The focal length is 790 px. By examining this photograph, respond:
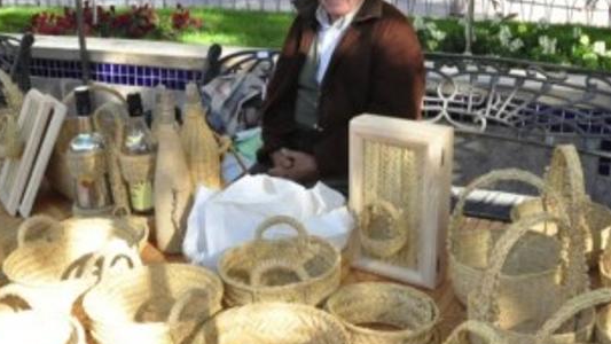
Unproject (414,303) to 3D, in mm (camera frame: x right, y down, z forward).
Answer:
(228, 275, 1659)

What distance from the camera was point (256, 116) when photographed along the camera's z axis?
11.1 ft

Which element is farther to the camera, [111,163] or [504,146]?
[504,146]

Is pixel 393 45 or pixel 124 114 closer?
pixel 124 114

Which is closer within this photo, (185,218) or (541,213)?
(541,213)

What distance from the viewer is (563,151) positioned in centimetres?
163

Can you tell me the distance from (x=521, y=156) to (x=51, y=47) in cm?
314

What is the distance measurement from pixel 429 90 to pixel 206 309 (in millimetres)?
2237

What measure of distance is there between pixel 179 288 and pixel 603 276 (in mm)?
903

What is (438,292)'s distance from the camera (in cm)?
180

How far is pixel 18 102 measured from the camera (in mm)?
2500

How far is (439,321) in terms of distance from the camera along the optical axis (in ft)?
5.22

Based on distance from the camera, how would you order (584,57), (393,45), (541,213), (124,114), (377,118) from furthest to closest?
(584,57) > (393,45) > (124,114) > (377,118) > (541,213)

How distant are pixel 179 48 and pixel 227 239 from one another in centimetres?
300

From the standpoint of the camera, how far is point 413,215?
181 cm

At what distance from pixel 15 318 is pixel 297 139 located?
145 cm

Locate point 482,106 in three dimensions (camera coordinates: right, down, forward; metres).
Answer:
(0.76, -0.28, 3.43)

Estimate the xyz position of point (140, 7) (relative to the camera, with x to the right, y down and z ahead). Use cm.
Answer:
(-138, -137, 653)

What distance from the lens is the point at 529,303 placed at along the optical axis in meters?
1.60

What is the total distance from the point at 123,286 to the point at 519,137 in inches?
82.4

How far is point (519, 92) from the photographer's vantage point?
3.38 m

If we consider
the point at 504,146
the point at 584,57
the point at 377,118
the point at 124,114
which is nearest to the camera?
the point at 377,118

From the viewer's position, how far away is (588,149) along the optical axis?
10.7 ft
